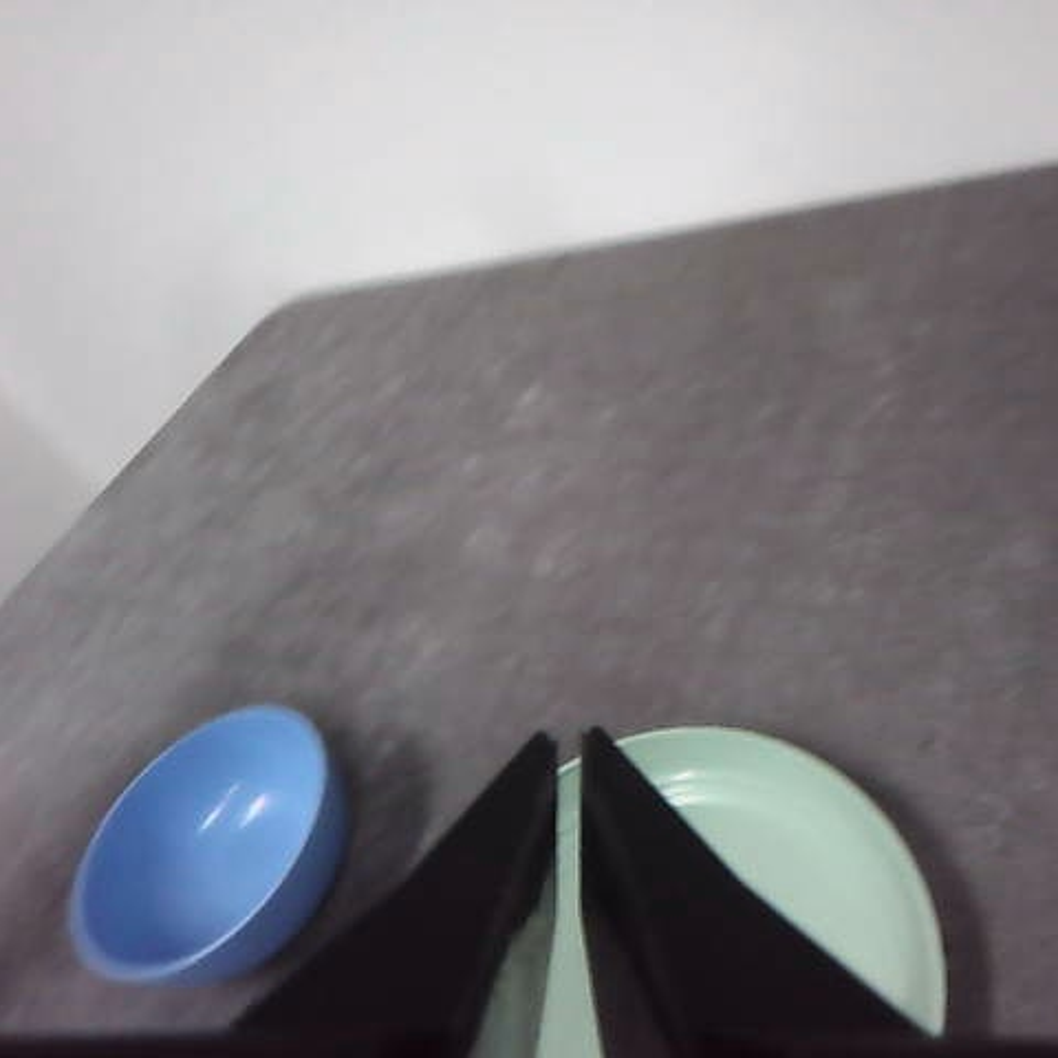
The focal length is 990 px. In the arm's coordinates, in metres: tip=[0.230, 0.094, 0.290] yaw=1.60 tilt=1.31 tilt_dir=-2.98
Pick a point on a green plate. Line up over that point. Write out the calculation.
Green plate: pixel (799, 832)
Spot straight below the gripper: below the image
Offset right in the image ≈ -0.021 m
Offset up in the image ≈ 0.157 m
Image right, in the arm's axes = (cos(yaw), sin(yaw)) = (cos(1.60), sin(1.60)) = (-0.029, 1.000)
Image up, in the arm's axes = (-sin(yaw), cos(yaw)) = (-1.000, -0.029)
Move = offset right × image right + offset up × image up = -0.021 × (-0.029, 1.000) + 0.157 × (-1.000, -0.029) = (-0.156, -0.026) m
Goal = tip + move = (0.230, 0.094) + (-0.156, -0.026) = (0.074, 0.068) m
Length of the move = √((-0.156)² + (-0.026)²) = 0.158 m
Lined up to begin with (within 0.02 m)? 0.158 ≥ 0.02, so no
